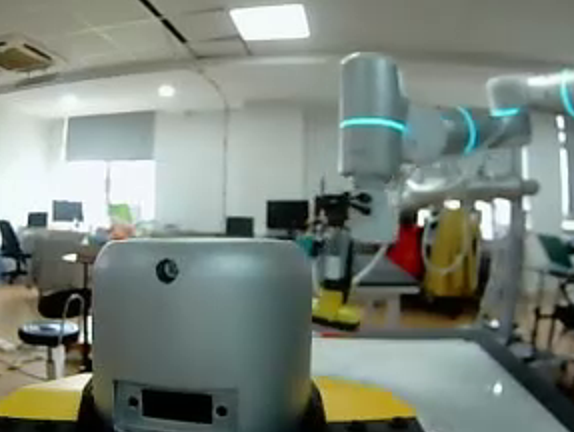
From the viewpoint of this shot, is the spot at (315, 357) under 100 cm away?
yes
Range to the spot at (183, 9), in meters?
Depth: 3.000 m.
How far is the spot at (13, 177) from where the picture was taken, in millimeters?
Depth: 4986 mm.
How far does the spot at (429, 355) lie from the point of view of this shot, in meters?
I'd estimate 0.741 m.
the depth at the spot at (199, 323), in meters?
0.075 m, roughly.
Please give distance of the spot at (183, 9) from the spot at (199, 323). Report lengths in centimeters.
It comes to 345.0 cm.
